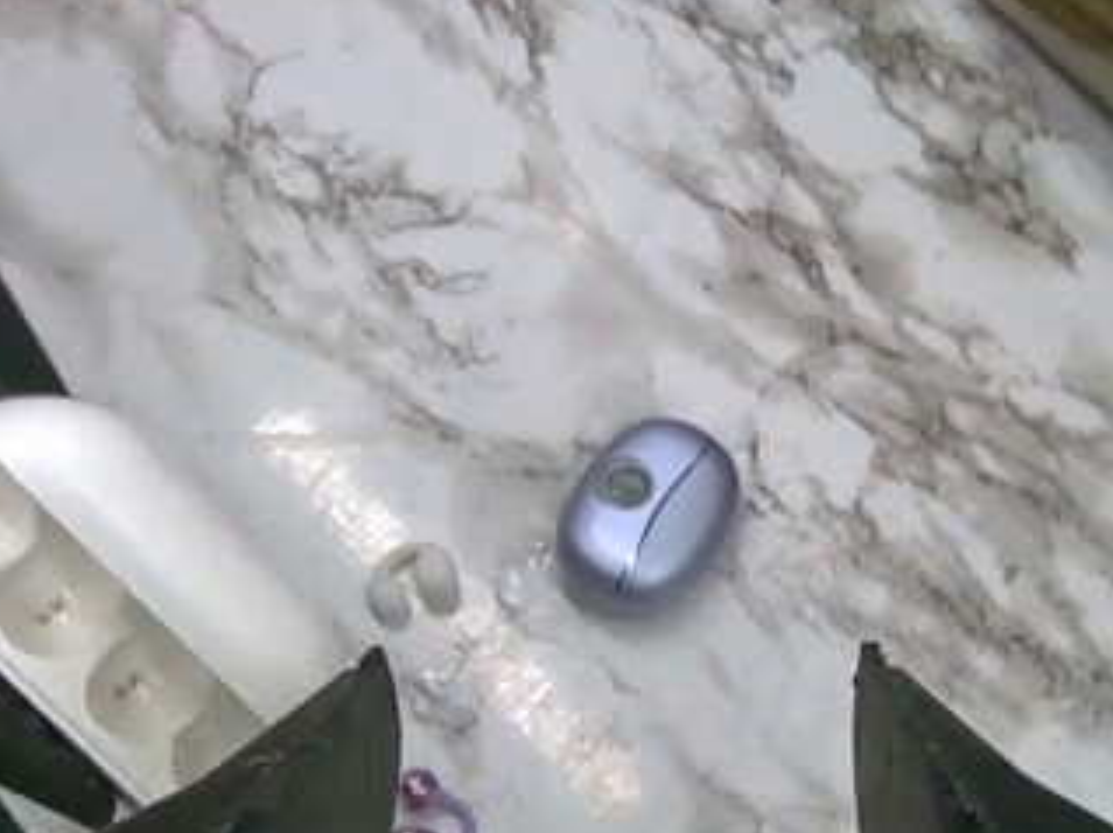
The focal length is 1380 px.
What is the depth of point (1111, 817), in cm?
41.3
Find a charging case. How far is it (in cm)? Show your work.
Location: (75, 558)
Edges: (7, 681), (198, 491)
Apparent size = sqrt((198 - 7)**2 + (681 - 491)**2) = 269 px
Real size ~ 3.6 cm
Depth = focal length * real size / apparent size = 1380 * 3.6 / 269 = 18.5 cm
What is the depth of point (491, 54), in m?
0.499
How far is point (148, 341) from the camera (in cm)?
44.9
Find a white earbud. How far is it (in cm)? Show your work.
Location: (425, 565)
Edges: (369, 596), (457, 571)
Apparent size = sqrt((457 - 369)**2 + (596 - 571)**2) = 91 px
Real size ~ 2.7 cm
Depth = focal length * real size / apparent size = 1380 * 2.7 / 91 = 40.9 cm
